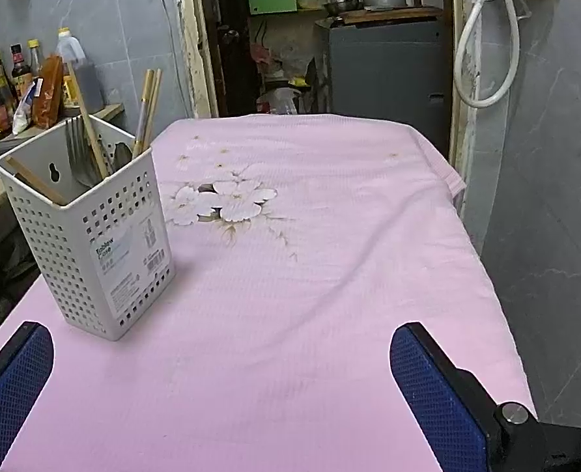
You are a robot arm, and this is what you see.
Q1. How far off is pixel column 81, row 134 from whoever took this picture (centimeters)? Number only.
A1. 31.9

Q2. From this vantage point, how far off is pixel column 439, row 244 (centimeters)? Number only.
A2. 40.8

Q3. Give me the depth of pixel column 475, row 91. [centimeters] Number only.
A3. 92.8

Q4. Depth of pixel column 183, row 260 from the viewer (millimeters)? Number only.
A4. 412

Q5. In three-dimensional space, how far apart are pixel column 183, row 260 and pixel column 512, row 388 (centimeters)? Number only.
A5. 33.8

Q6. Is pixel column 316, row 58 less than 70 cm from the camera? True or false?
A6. false

